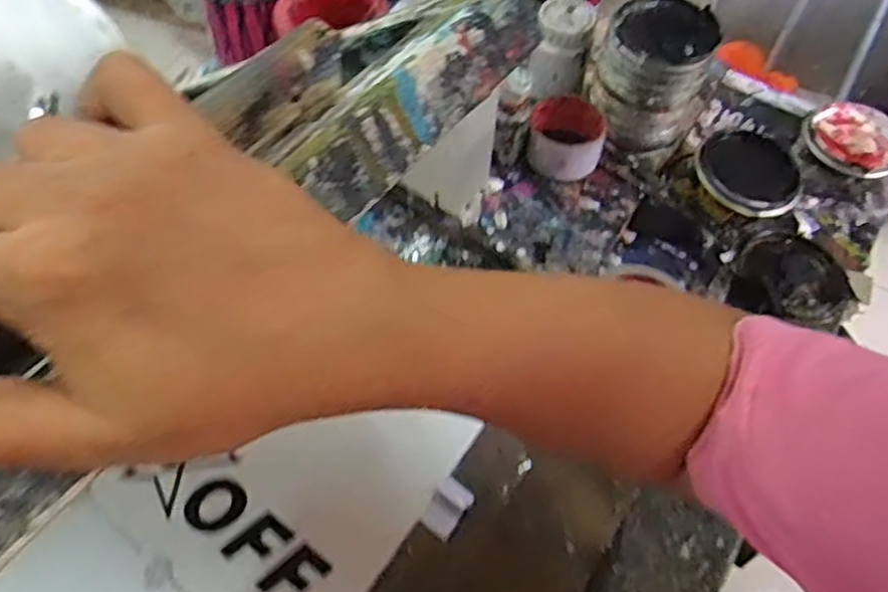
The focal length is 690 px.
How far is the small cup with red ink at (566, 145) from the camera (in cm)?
71.1
